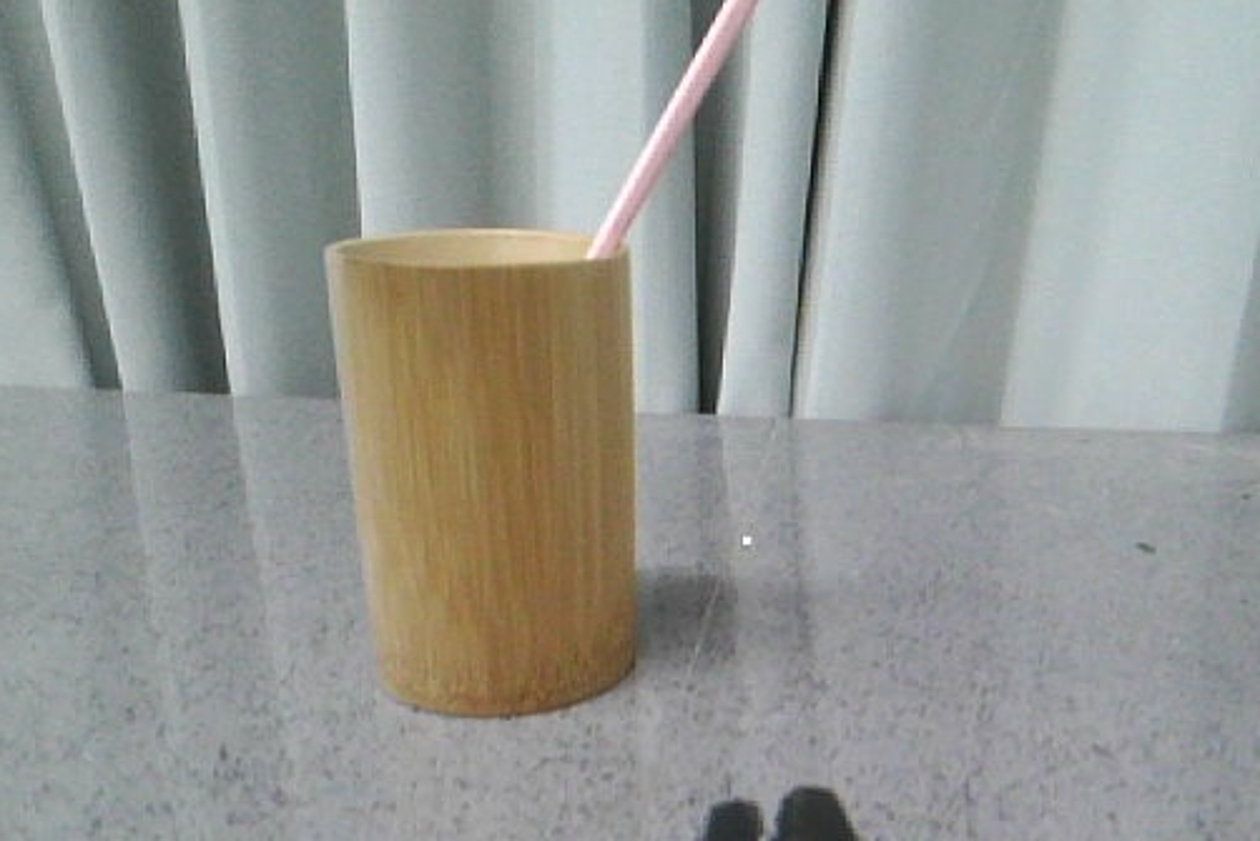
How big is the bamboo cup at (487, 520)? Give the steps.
Actual size ≈ 14.7 cm
Edge pixels: (476, 232), (495, 714)
Size in pixels = √((495 − 476)² + (714 − 232)²) = 482 px
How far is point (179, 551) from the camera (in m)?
0.478
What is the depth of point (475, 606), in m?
0.344
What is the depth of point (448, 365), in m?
0.319
